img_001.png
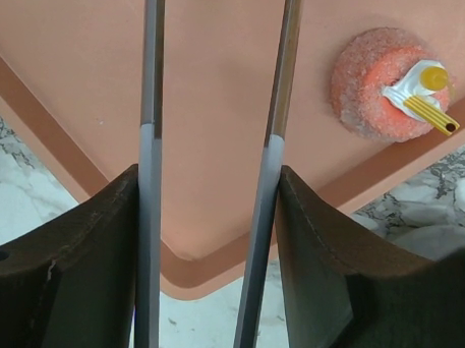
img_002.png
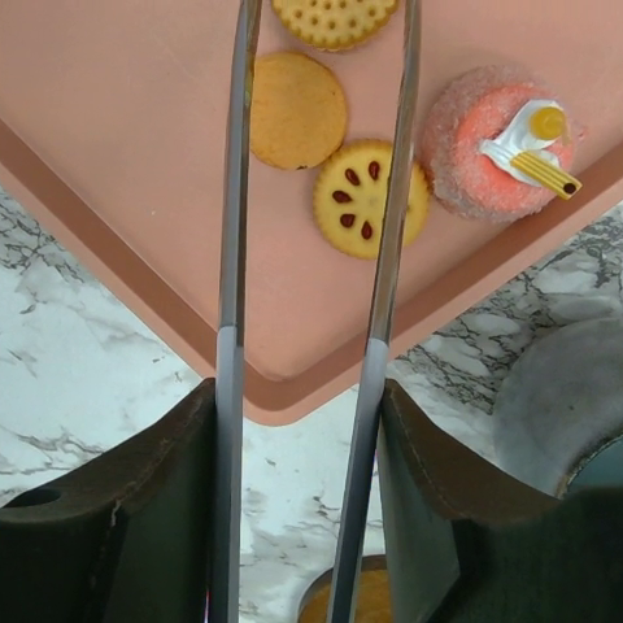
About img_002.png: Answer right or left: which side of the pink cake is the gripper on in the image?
Left.

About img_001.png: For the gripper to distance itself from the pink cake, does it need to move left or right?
Left.

